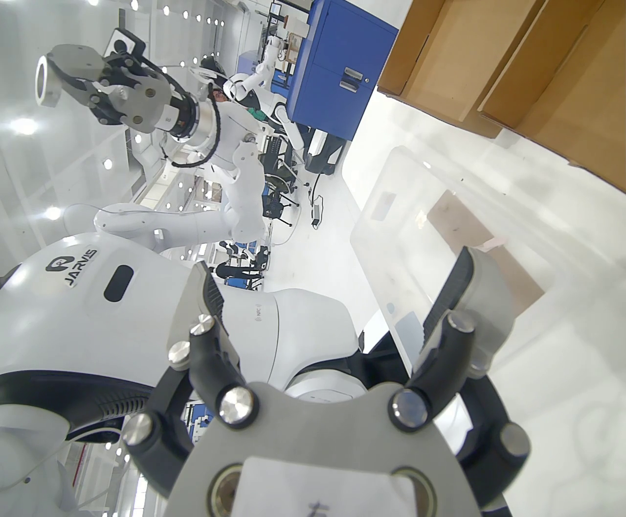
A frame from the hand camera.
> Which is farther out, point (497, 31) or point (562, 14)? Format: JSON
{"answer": "point (497, 31)"}
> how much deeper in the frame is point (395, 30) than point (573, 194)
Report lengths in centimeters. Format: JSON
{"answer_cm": 97.6}
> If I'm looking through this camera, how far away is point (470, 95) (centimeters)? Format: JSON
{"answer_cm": 36.8}
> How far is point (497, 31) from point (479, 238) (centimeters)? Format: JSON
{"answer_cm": 32.2}
